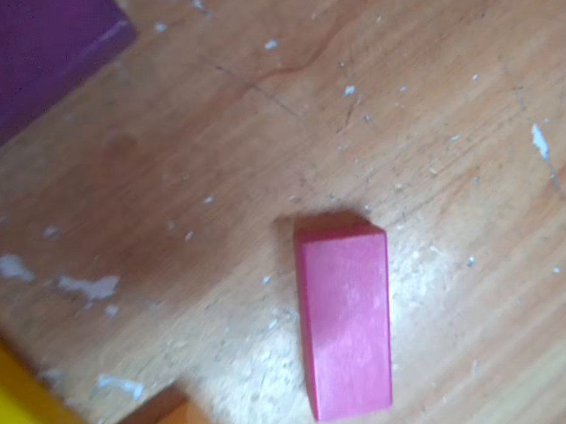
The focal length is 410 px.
If a pointer landed on the magenta rectangular block at [343, 264] when it was meant for the purple block at [17, 25], which direction would correct it, right or left?
A: left B: right
-> A: left
If I flick the purple block at [17, 25] sideways toward whichever left-or-right border of the image is closest, does it go left or right?
A: right B: left
-> B: left
Suppose a haze effect is added that grows stronger toward the bottom of the picture; which of the magenta rectangular block at [343, 264] or the purple block at [17, 25] looks hazier?
A: the purple block B: the magenta rectangular block
-> B: the magenta rectangular block
If the screen darkens row by row starting at the top, which of the magenta rectangular block at [343, 264] or the purple block at [17, 25] goes dark first?
A: the magenta rectangular block B: the purple block
-> B: the purple block
